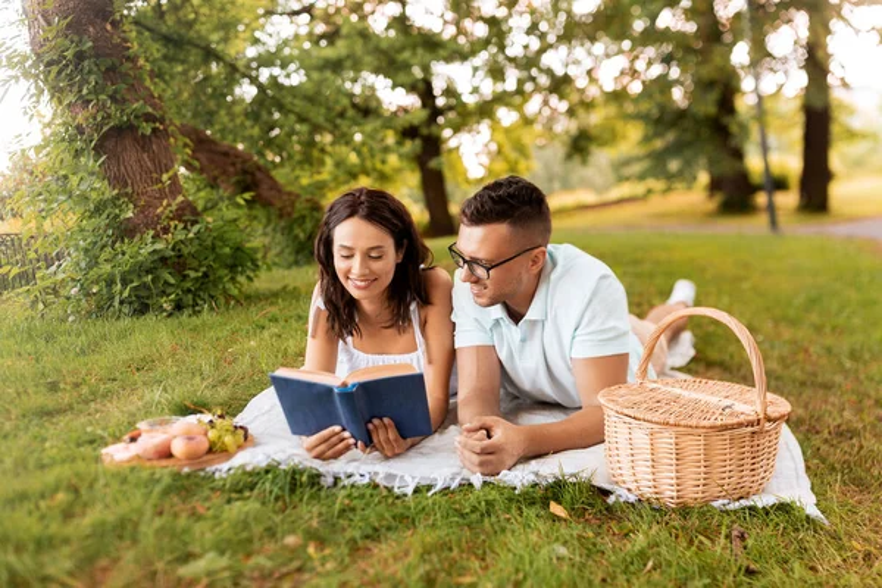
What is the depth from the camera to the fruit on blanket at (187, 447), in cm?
275.4
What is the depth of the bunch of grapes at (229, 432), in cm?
294.9
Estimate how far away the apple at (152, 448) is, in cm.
269.8
